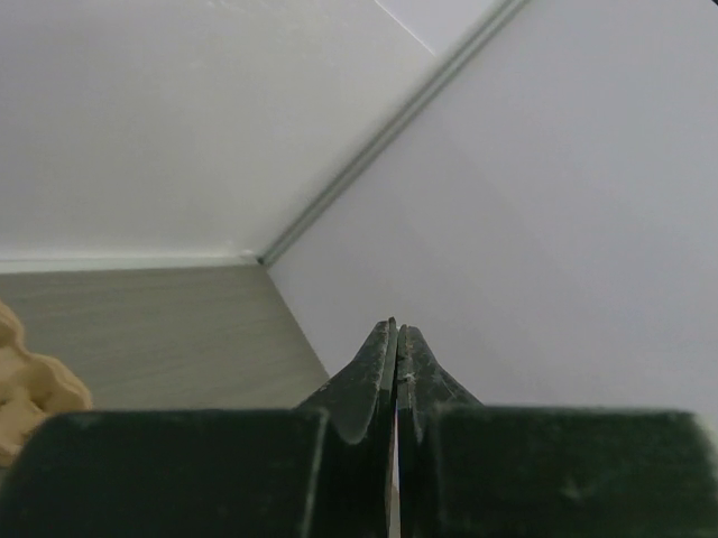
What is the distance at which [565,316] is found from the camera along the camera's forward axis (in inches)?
31.60

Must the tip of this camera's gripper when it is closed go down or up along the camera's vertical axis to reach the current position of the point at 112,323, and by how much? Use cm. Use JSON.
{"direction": "down", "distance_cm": 6.4}

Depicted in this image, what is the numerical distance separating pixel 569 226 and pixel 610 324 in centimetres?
17.7

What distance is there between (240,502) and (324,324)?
1.045 meters

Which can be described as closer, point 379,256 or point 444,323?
point 444,323

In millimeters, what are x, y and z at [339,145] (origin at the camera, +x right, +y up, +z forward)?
(-36, 241, 950)

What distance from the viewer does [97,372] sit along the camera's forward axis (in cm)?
70.1

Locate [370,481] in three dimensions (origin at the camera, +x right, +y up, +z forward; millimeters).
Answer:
(1, -24, 54)

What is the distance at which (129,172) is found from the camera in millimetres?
724

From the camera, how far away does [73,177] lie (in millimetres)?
679

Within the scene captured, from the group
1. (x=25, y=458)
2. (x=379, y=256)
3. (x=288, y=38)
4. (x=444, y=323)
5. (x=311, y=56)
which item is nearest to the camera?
(x=25, y=458)

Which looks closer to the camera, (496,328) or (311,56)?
(311,56)

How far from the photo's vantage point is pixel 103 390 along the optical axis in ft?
2.268

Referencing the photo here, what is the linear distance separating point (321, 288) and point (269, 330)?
146 mm

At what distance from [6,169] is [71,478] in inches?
28.40

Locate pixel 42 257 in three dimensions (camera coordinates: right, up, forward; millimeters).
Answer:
(-470, 17, 762)

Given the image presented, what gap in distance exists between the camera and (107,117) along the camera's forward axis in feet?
2.062

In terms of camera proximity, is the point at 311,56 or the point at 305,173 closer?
the point at 311,56

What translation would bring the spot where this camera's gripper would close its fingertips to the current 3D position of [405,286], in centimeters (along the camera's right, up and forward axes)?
(8.4, -1.6, 81.6)

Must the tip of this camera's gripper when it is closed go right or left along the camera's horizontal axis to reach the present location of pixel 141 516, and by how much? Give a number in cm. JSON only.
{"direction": "left", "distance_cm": 2.5}

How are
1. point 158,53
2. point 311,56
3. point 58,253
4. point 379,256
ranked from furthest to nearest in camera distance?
point 379,256
point 58,253
point 311,56
point 158,53

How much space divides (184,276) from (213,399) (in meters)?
0.257

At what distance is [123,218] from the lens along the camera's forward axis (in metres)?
0.797

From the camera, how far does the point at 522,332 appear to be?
2.765 ft

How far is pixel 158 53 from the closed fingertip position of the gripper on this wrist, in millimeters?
578

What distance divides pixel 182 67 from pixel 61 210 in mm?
274

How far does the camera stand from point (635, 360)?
745 mm
